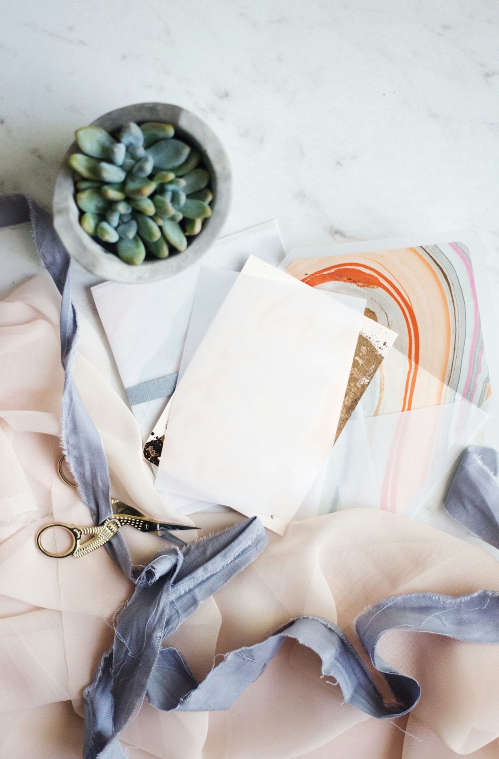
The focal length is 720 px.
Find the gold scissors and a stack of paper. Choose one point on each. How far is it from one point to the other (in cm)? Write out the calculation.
Gold scissors: at (103, 528), depth ≈ 50.6 cm
Stack of paper: at (258, 392), depth ≈ 53.1 cm
Offset across the image ≈ 14.5 cm
Depth offset = 53.1 - 50.6 = 2.5 cm
Distance = sqrt(offset across the image^2 + depth offset^2) = sqrt(14.5^2 + 2.5^2) = 14.7 cm
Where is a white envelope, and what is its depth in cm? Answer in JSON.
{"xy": [167, 318], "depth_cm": 53.2}
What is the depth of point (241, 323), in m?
0.532
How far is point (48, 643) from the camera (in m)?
0.494
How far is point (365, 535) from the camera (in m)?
0.521
